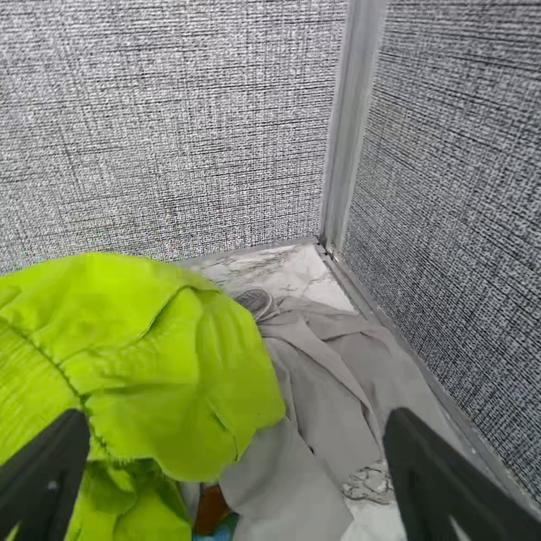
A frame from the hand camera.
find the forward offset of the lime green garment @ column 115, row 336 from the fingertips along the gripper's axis Around 0.113 meters.
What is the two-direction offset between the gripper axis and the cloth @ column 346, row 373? 0.097 meters to the right and 0.131 meters down.
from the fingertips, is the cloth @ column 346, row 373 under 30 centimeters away Yes.
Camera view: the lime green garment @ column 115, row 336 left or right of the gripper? Left.
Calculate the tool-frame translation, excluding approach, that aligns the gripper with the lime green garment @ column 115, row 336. 0.086 meters to the left and 0.065 meters down.
